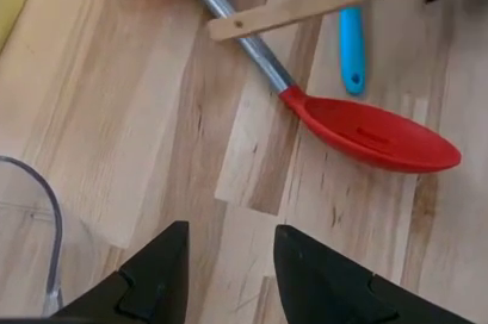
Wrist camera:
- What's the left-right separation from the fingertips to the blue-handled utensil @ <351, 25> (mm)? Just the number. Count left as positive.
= -101
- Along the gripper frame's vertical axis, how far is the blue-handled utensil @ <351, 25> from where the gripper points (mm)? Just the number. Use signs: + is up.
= 66
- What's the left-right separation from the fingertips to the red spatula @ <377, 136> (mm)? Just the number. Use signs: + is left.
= -110
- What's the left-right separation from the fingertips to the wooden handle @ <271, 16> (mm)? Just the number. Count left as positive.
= -42
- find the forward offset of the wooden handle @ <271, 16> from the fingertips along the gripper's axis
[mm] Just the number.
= 198
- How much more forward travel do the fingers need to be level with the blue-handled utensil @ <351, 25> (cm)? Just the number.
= 20.2
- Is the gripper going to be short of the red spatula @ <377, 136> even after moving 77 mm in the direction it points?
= Yes.
